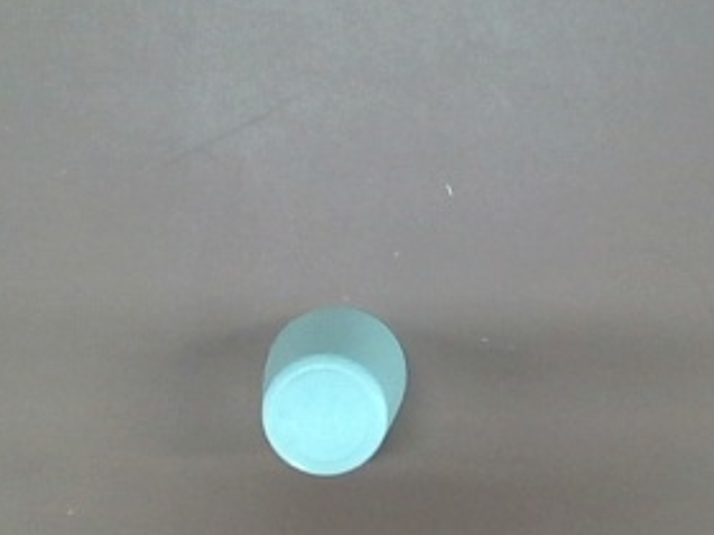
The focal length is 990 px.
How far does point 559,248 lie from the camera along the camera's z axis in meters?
0.511

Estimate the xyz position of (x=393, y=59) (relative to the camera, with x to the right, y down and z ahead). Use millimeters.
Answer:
(19, -104, 504)

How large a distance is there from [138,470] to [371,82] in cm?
24.0

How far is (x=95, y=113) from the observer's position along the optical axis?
20.19 inches

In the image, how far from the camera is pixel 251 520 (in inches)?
21.01

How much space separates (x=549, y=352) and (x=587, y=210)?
3.03 inches

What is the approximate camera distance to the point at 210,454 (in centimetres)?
53.1

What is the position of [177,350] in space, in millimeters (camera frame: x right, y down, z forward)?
(-95, 45, 525)

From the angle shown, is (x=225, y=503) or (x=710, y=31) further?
(x=225, y=503)

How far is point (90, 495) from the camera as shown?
536 mm

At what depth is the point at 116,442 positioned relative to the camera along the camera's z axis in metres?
0.532

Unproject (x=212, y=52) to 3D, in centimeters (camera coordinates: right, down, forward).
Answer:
(-7.2, -10.8, 50.7)

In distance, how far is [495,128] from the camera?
19.92 inches

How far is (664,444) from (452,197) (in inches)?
6.88

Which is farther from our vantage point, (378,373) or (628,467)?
(628,467)

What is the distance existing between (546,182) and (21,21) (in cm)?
27.8

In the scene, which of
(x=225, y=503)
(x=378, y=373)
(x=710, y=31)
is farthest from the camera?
(x=225, y=503)

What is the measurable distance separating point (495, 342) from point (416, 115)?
0.124 m

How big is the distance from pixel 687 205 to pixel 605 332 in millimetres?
77

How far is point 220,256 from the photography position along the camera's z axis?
518 millimetres

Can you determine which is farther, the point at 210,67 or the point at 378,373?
the point at 210,67

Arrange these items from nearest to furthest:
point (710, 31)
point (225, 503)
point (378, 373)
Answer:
1. point (378, 373)
2. point (710, 31)
3. point (225, 503)

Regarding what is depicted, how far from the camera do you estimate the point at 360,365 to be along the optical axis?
0.439m
